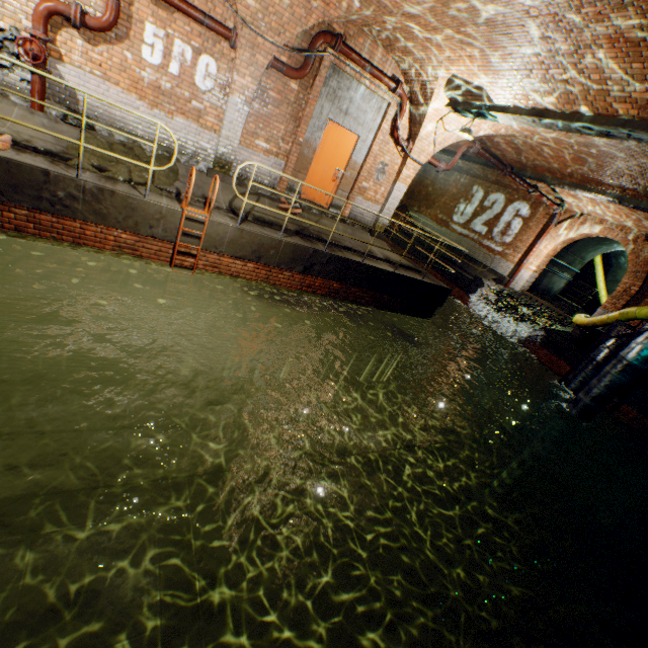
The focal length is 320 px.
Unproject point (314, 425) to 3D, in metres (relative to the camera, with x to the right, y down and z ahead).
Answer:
(-0.30, 3.15, 10.02)

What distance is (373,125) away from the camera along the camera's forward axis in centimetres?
903

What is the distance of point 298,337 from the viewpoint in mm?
9516

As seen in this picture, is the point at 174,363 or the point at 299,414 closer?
the point at 174,363

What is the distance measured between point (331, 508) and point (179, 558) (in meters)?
3.72

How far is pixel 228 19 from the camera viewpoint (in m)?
6.71

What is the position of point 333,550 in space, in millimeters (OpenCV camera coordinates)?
(222, 5222, 7477)

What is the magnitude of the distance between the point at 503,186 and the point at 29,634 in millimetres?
21905

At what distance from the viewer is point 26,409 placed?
21.8 feet

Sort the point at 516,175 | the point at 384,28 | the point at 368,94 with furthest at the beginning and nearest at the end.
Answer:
the point at 516,175
the point at 368,94
the point at 384,28

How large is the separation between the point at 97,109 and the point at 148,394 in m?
6.30

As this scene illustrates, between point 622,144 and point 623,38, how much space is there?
3.77m

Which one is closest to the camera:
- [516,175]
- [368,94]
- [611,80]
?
[611,80]

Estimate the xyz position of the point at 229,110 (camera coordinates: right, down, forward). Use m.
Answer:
(-2.17, -4.89, 7.43)

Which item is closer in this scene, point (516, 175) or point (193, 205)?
point (193, 205)

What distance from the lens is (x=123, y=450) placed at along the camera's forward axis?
7.06m

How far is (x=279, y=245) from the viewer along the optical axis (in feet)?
24.7

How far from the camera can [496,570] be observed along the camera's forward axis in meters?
8.80

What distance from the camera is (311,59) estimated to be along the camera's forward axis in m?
7.50

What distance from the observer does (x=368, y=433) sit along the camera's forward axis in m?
10.9

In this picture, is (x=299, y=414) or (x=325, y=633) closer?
(x=325, y=633)

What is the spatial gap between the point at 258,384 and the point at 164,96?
24.2 ft

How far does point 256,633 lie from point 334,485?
3679 mm
